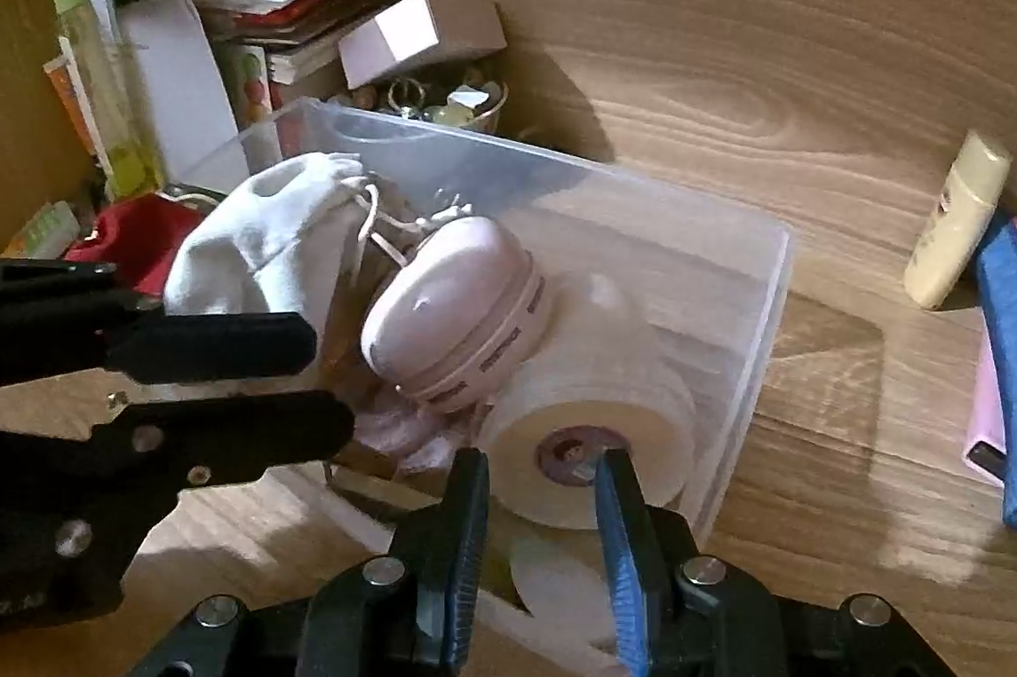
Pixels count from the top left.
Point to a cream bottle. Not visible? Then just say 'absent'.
(955, 223)
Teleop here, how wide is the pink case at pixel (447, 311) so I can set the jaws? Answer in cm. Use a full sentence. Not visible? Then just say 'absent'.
The real width of the pink case at pixel (447, 311) is roughly 5.6 cm.
